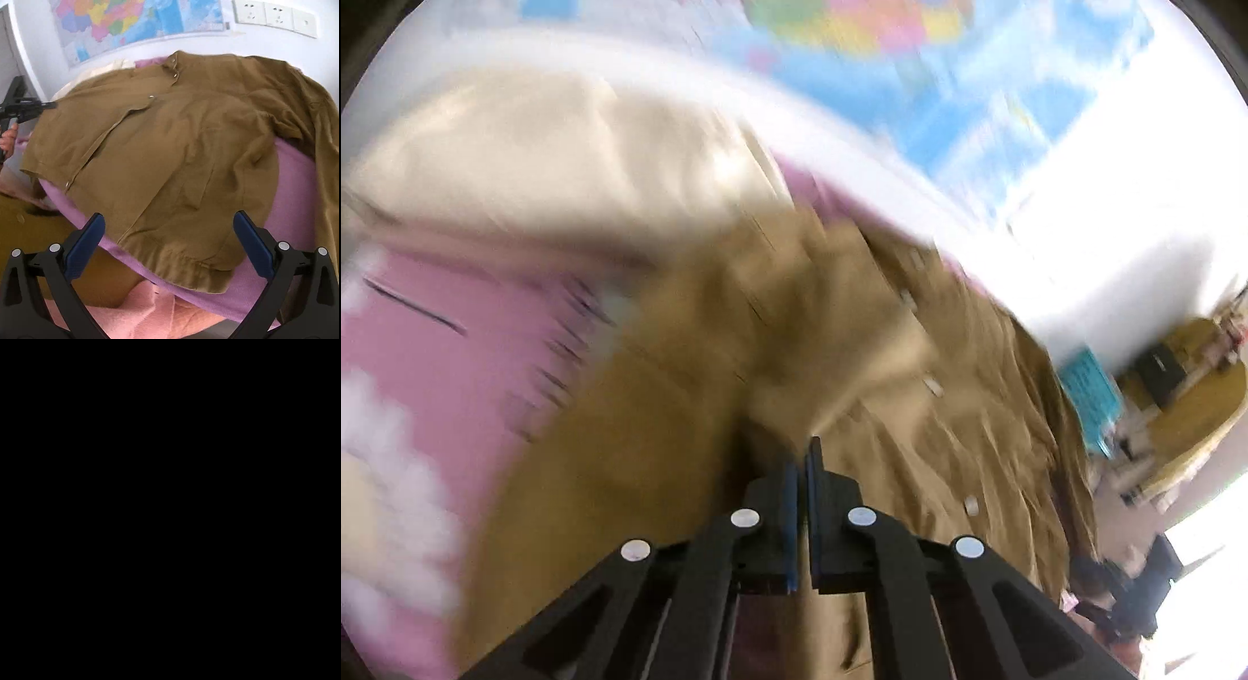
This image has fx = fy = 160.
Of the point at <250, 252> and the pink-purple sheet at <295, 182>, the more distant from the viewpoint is the pink-purple sheet at <295, 182>.
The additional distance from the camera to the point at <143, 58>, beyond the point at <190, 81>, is 17 cm.
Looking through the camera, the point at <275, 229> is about 15 cm away.
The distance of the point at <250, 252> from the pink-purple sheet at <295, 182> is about 16 cm.
